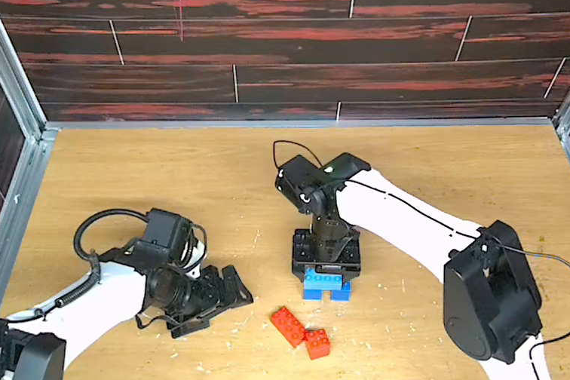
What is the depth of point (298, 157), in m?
0.822
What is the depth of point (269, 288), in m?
0.980
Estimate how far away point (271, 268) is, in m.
1.001
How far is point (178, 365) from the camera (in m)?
0.896
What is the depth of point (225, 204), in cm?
109.4
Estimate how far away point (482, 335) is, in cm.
56.5
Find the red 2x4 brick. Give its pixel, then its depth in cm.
(291, 329), 91.0 cm
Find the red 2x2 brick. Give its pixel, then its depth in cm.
(319, 344), 87.4 cm
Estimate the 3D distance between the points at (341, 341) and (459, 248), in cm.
39.5
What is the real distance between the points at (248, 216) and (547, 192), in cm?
60.1
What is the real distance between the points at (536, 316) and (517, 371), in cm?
6.3
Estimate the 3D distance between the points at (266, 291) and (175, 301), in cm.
24.5
